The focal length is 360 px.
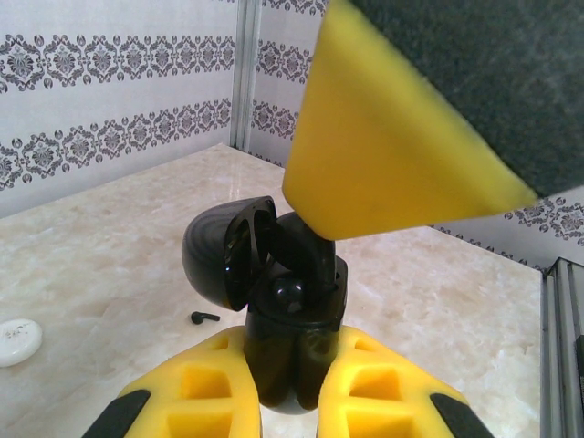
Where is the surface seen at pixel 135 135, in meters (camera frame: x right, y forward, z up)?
(-0.284, 0.676, 0.164)

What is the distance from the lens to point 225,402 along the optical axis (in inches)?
2.44

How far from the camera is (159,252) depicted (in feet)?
1.650

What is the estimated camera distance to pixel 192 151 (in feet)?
2.687

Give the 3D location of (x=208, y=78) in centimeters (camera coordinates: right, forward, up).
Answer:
(-16.8, 77.5, 31.0)

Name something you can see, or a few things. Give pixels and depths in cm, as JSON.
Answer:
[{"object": "small black stemmed earbud", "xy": [315, 261], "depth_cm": 8.0}]

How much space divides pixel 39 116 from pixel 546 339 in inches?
30.52

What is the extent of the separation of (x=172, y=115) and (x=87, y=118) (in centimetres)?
18.0

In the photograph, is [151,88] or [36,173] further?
[151,88]

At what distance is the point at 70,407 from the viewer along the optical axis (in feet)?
1.021

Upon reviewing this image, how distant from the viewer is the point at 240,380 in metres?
0.068

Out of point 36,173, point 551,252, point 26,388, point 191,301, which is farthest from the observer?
point 551,252

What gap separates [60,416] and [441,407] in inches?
13.92

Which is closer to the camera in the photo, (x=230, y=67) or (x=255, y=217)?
(x=255, y=217)

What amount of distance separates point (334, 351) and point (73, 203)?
2.005 feet

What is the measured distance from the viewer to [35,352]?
0.348m

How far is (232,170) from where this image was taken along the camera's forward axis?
0.762 metres

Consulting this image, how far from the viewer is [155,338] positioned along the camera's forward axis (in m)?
0.383
